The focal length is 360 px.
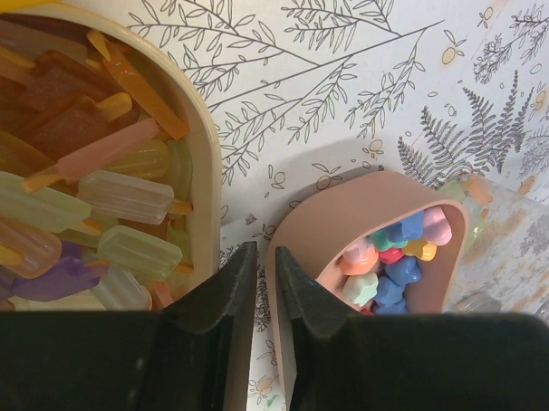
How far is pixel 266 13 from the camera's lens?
0.125m

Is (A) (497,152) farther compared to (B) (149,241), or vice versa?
(A) (497,152)

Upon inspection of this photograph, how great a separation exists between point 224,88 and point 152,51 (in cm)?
3.8

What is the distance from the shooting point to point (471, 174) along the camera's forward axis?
0.790ft

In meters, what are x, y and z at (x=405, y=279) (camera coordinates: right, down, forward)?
(0.080, 0.045, 0.218)

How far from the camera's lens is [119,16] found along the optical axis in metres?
0.105

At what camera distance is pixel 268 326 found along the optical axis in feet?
0.706

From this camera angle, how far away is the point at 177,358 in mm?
42

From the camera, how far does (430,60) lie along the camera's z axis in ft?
0.566

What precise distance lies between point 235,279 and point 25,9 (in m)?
0.085

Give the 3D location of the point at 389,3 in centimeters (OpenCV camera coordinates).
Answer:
(4.7, -8.3, 14.6)

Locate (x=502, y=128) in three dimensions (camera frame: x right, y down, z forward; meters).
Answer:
(0.148, -0.050, 0.231)

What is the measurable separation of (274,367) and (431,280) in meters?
0.120

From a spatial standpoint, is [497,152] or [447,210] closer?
[447,210]

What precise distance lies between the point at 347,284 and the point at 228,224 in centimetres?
8.8

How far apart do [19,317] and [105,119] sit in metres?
0.073

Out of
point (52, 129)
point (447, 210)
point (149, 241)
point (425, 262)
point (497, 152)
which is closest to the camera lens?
point (52, 129)

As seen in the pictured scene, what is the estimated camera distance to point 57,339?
0.104 ft

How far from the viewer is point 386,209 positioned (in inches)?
5.98

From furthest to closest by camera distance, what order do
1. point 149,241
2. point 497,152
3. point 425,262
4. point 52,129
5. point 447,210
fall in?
1. point 497,152
2. point 425,262
3. point 447,210
4. point 149,241
5. point 52,129

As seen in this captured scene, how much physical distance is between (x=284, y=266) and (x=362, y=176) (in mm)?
85

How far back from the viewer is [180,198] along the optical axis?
0.391ft
